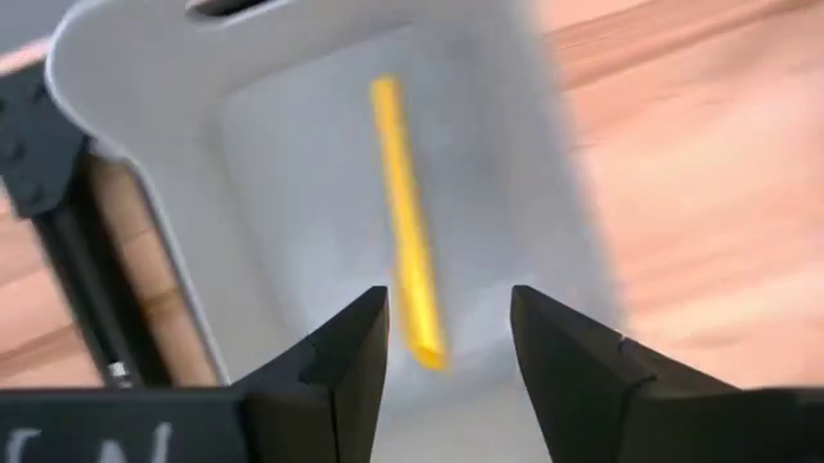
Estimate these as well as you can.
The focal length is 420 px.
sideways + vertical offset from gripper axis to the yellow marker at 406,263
1.5 cm left / 2.4 cm down

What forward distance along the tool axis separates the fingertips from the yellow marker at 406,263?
8.3 cm

